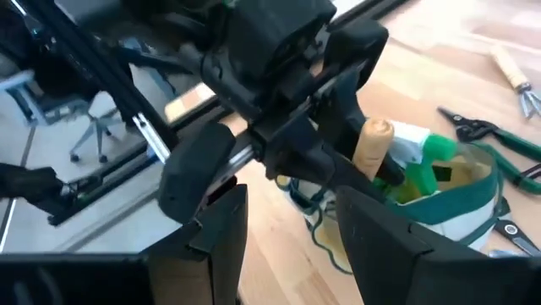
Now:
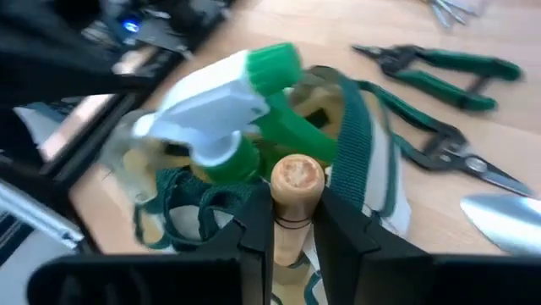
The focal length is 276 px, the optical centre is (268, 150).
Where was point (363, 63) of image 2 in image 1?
[443, 124]
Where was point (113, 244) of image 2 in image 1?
hidden
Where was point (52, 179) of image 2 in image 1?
[176, 134]
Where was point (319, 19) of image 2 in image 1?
[418, 77]
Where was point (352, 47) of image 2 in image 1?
[439, 109]
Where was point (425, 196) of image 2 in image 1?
hidden
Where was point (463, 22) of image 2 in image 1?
out of view
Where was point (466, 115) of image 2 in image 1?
[519, 192]
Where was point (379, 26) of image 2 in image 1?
[467, 98]
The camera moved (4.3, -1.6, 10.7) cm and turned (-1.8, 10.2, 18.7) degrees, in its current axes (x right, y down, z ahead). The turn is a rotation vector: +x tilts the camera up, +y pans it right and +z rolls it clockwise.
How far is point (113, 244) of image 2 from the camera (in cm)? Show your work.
In image 1: hidden, so can't triangulate
Estimated depth: about 34.1 cm
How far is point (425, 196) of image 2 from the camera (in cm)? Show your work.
In image 1: hidden, so can't triangulate
Estimated depth: about 22.6 cm
